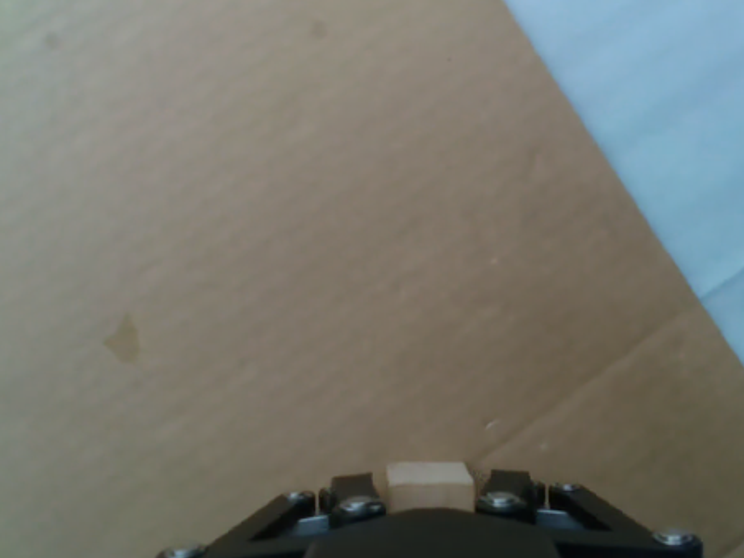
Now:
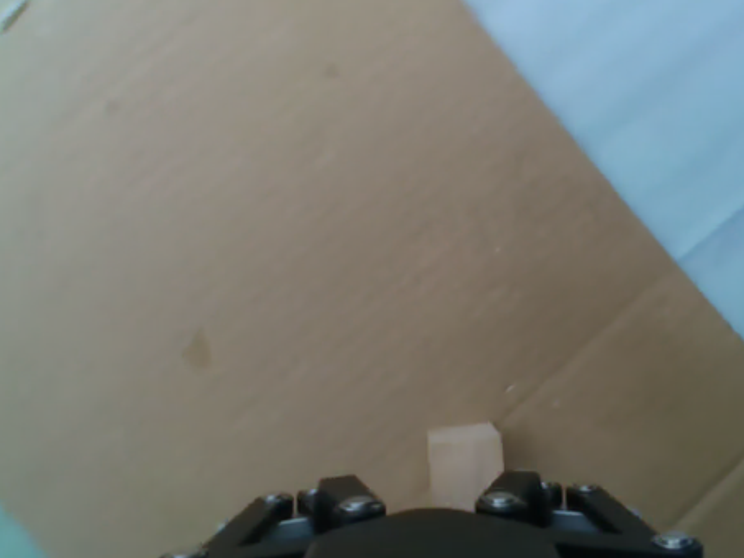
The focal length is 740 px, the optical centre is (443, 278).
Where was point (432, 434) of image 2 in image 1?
[393, 470]
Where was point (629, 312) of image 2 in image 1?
[638, 351]
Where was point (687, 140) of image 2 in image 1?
[724, 159]
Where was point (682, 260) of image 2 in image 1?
[705, 296]
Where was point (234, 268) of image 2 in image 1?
[178, 249]
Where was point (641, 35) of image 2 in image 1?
[684, 32]
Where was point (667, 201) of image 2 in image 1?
[694, 226]
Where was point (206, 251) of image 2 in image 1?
[146, 226]
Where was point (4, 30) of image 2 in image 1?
out of view
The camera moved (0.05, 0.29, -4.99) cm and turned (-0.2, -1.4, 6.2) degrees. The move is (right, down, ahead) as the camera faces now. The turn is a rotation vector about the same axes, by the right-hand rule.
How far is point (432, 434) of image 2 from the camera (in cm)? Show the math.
Match in image 1: (393, 470)
Lens distortion: small
Without the rotation = (393, 470) rotated by (0.2, 1.4, -6.2) degrees = (432, 470)
Shift in y = 470 - 434 = 36 px
Pixels from centre = 470 - 278 = 192 px
Depth = (focal length * move down - pixels from centre * move ahead) / shift = (740 * 0.29 - 192 * (-4.99)) / 36 = (214.6 - (-958.08)) / 36 = 1172.68 / 36 = 32.6 cm
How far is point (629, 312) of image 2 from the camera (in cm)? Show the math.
Match in image 1: (638, 351)
Lens distortion: small
Without the rotation = (638, 351) rotated by (0.2, 1.4, -6.2) degrees = (664, 326)
Shift in x = 664 - 629 = 35 px
Pixels from centre = 664 - 443 = 221 px
Depth = (focal length * move right - pixels from centre * move ahead) / shift = (740 * 0.05 - 221 * (-4.99)) / 35 = (37 - (-1102.79)) / 35 = 1139.79 / 35 = 32.6 cm
